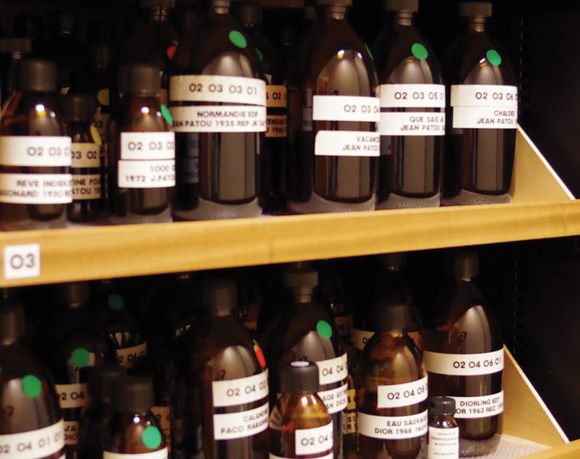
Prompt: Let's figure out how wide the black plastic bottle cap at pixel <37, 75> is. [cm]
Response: 2.7

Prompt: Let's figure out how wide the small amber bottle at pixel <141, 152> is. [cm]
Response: 5.0

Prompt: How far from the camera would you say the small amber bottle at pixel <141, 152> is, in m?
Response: 0.930

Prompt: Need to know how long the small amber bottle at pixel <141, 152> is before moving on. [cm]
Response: 11.8

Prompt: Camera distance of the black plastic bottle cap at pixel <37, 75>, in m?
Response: 0.895

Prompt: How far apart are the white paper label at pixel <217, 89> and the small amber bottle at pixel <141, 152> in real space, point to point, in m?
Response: 0.082

